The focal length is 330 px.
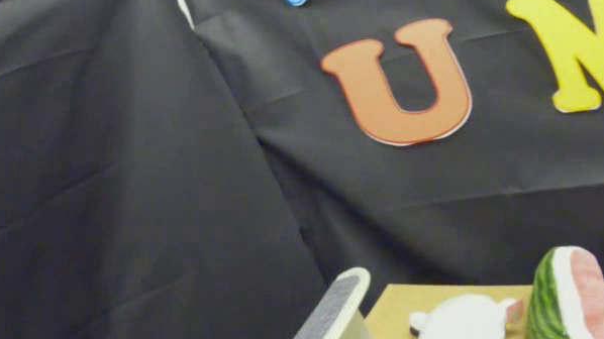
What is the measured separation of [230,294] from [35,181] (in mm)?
582

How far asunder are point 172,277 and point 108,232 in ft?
0.643

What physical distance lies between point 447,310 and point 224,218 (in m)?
0.572

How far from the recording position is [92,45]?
67.4cm

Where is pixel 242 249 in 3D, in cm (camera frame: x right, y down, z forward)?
(-15.1, 23.3, 80.1)

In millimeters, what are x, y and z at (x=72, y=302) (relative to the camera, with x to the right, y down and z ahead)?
(-513, 309, 531)

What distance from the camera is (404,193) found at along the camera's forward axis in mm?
762

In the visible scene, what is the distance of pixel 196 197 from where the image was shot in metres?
0.763

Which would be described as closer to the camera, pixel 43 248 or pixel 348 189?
pixel 43 248

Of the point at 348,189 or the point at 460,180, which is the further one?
the point at 348,189

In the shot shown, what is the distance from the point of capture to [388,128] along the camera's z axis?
748 mm

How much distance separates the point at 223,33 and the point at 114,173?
556mm

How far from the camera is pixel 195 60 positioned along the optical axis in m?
0.844

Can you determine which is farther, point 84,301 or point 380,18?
point 380,18

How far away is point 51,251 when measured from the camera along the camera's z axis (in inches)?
21.08

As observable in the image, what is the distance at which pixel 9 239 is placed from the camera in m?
0.479

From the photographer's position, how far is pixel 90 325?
1.764 ft

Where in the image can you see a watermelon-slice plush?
(572, 315)

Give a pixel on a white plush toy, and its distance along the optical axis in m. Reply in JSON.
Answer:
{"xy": [461, 333], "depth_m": 0.369}
